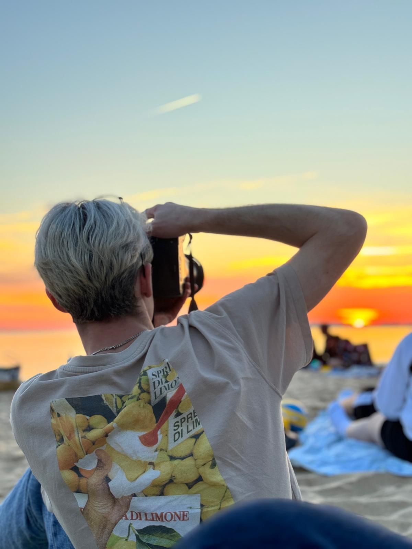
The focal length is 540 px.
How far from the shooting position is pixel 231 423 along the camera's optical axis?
1.30 m

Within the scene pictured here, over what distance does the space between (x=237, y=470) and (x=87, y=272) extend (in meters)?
0.64

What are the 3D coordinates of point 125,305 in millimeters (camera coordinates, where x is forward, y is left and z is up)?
(1529, 226, -86)

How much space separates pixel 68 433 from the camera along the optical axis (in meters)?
1.35

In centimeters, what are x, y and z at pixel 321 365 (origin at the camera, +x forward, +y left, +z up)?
(1027, -218, -172)

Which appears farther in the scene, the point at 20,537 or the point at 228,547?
the point at 20,537

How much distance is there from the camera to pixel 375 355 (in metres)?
12.6

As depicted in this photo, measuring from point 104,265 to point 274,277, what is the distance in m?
0.46

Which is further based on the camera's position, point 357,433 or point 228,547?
point 357,433

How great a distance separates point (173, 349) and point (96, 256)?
1.07ft

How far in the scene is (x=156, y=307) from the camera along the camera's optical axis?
1981 mm

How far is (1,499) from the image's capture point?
10.1ft

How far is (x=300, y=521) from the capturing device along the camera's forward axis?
1.48ft

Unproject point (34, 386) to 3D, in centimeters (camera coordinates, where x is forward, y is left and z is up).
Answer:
(139, 44, -29)

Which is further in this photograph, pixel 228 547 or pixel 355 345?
pixel 355 345

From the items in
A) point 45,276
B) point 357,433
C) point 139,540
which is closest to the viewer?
point 139,540

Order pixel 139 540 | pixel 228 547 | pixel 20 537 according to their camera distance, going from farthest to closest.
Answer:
pixel 20 537
pixel 139 540
pixel 228 547

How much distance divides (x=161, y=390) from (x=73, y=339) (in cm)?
1587

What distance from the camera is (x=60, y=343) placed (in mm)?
15945

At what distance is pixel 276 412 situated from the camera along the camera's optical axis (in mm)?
1399

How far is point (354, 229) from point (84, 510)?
41.5 inches

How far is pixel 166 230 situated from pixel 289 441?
120 inches

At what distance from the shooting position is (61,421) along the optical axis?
1.36 meters
